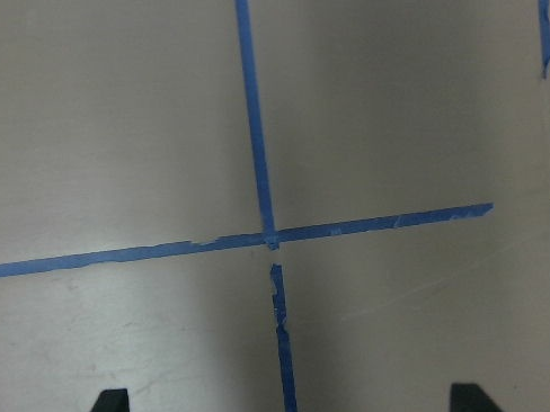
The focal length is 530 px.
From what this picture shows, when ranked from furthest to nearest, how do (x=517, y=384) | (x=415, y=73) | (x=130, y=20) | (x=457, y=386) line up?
(x=517, y=384)
(x=415, y=73)
(x=130, y=20)
(x=457, y=386)

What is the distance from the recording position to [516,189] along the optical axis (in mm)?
441

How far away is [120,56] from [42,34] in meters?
0.057

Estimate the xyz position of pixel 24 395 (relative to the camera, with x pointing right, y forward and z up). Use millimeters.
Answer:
(-196, 403, -149)

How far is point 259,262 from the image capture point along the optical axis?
1.371ft

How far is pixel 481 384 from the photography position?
454mm

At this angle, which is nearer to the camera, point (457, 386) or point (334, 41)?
point (457, 386)

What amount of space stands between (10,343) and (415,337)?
1.059 feet

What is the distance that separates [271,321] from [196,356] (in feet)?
0.215

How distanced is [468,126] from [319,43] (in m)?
0.138

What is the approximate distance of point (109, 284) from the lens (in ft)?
1.324

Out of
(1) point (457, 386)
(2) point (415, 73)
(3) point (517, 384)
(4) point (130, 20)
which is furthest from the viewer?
(3) point (517, 384)

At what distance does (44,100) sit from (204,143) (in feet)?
0.400

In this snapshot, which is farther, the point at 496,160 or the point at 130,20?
the point at 496,160

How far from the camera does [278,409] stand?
1.417ft

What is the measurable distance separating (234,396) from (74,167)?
0.726 feet

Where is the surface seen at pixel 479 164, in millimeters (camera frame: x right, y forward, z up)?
(165, 435, 33)

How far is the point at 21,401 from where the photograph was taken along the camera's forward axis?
40.3 centimetres

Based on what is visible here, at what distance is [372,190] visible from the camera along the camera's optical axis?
1.395 ft

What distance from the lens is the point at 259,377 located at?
427 mm

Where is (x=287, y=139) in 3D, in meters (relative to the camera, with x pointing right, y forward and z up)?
(0.010, 0.411, 0.052)

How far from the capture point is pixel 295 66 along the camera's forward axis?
406mm

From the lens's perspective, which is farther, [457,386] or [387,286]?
[387,286]
